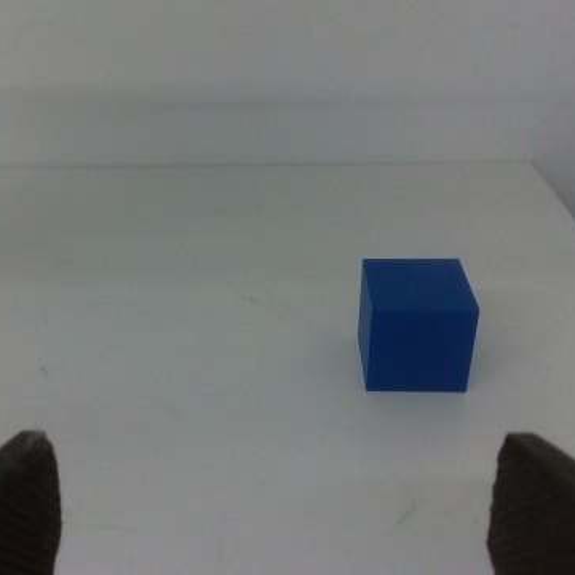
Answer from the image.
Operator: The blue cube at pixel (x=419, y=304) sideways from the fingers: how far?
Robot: About 7.9 centimetres right.
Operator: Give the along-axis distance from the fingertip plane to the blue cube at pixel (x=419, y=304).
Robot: Around 22.6 centimetres to go.
